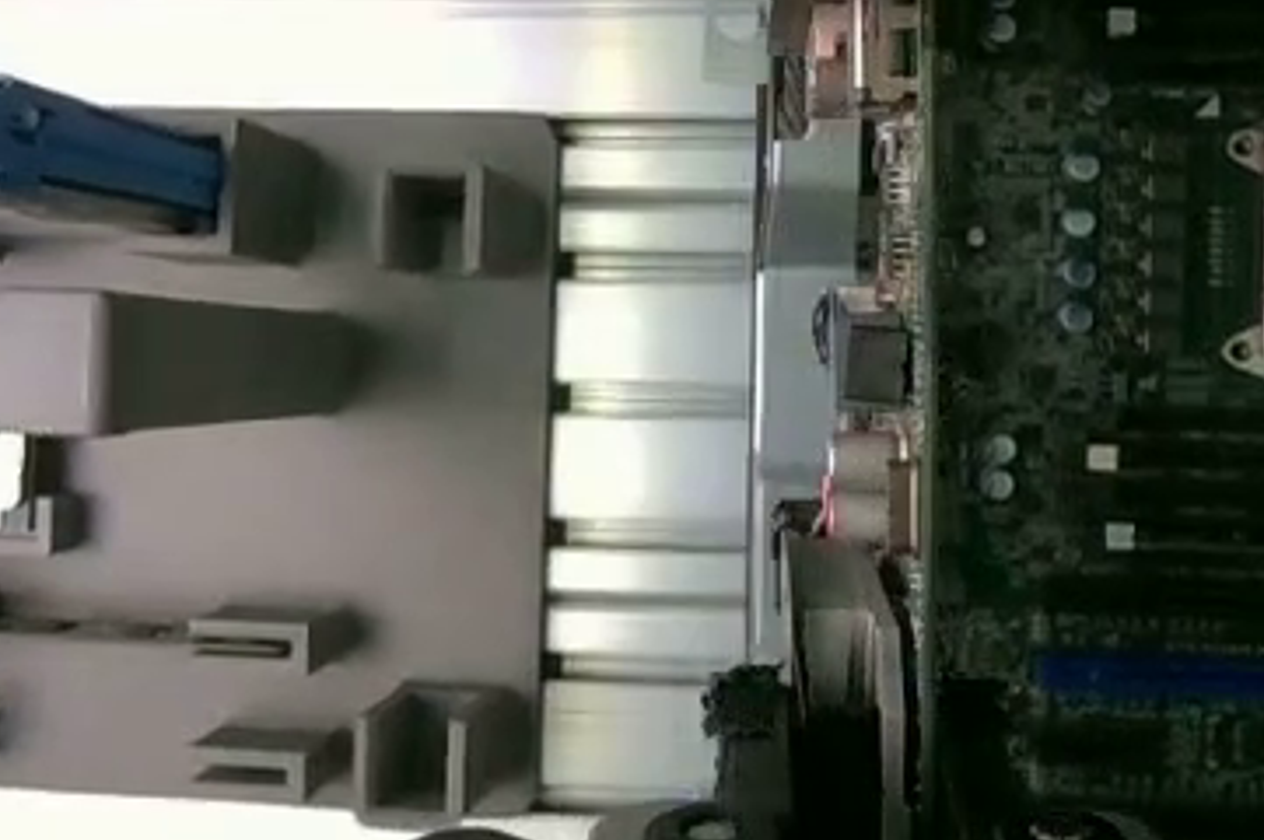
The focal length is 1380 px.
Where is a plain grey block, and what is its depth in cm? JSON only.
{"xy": [78, 362], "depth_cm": 27.2}
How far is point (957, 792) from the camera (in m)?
0.128
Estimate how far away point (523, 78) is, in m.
0.412
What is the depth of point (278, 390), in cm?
37.0
